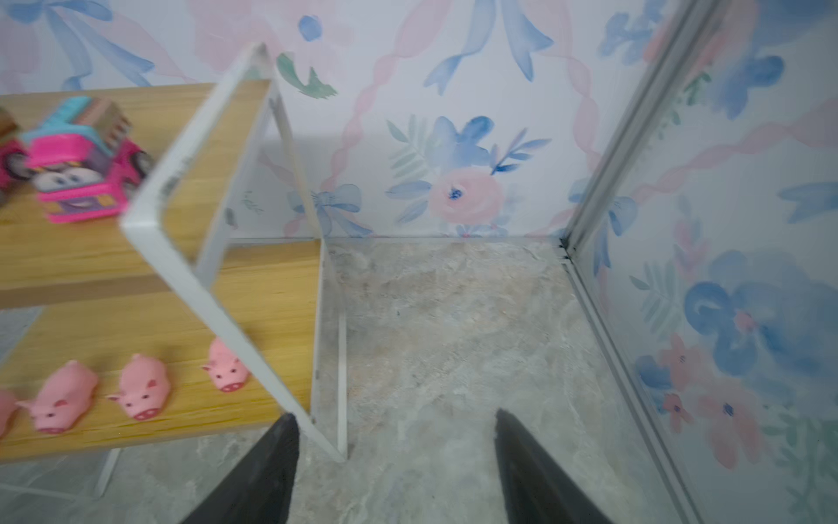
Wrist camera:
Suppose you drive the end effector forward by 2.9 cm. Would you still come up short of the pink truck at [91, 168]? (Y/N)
Y.
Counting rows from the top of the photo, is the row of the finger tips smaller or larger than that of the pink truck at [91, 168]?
Larger.
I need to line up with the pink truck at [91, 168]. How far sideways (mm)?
Left by 123 mm.
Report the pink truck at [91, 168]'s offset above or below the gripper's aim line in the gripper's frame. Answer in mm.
Up by 65 mm.
